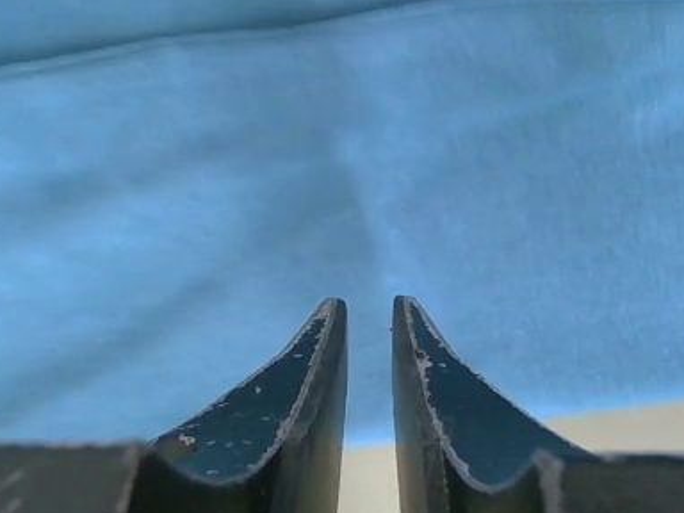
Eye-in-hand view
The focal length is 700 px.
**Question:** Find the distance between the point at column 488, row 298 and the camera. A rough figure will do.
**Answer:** Roughly 18 cm.

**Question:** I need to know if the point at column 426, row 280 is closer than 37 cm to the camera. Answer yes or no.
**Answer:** yes

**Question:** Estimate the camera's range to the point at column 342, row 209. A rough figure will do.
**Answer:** I'd estimate 18 cm.

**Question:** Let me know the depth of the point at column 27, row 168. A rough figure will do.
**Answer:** That's 18 cm.

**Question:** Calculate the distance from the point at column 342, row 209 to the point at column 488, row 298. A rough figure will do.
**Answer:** 4 cm or so.

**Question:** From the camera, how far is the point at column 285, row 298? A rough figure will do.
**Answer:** About 19 cm.

